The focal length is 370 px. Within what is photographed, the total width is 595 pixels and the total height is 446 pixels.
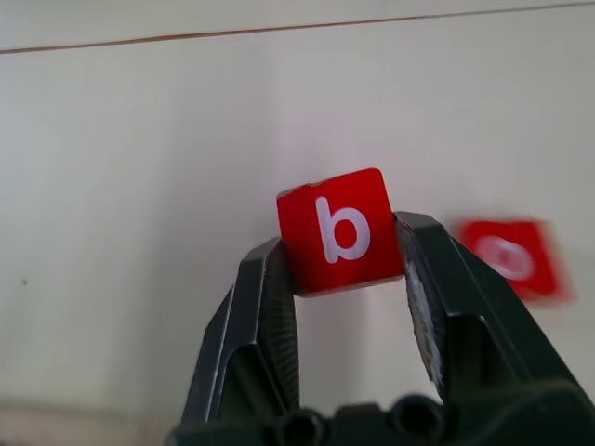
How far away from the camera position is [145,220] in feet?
0.452

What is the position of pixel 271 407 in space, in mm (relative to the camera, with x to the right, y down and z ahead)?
(-4, 35, 69)

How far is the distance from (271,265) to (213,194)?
5.8cm

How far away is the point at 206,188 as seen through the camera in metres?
0.139

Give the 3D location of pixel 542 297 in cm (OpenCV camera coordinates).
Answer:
(7.9, 2.4, 11.5)

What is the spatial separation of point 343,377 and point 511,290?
5.1 cm

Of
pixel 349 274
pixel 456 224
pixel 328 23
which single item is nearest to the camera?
pixel 349 274

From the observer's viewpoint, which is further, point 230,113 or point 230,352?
point 230,113

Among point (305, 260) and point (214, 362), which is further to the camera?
point (305, 260)

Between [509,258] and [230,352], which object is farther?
[509,258]

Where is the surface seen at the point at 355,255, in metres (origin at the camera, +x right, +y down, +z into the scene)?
(0.017, 0.009, 0.098)

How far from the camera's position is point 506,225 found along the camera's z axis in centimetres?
12.4

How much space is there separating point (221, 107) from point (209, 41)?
0.042 metres

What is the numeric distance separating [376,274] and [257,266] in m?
0.033

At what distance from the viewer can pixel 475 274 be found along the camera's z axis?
68 millimetres

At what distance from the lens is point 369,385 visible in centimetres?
9.9

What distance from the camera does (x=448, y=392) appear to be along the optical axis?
2.68 inches

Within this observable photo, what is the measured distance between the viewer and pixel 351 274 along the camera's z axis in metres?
0.098

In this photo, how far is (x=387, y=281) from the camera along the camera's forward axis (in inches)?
3.89

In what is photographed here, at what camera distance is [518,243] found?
121 mm

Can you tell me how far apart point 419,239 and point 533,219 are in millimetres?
82

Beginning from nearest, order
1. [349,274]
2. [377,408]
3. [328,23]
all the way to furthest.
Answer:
[377,408] → [349,274] → [328,23]

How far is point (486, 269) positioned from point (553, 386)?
0.070 ft
